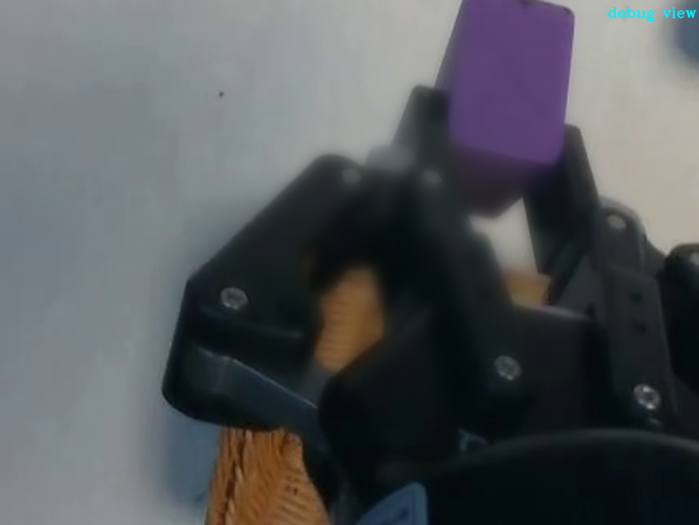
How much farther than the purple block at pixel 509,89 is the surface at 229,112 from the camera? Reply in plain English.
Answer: by 211 mm
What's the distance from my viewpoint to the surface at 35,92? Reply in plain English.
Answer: The camera is 416 mm from the surface at 35,92.
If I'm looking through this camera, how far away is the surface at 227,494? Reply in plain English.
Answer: Approximately 451 mm.
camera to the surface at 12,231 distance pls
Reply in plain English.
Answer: Maybe 445 mm.
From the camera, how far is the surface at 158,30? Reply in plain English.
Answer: About 406 mm from the camera.
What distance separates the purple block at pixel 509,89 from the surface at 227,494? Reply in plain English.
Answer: Roughly 289 mm.
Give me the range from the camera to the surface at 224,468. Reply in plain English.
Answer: I'd say 442 mm.
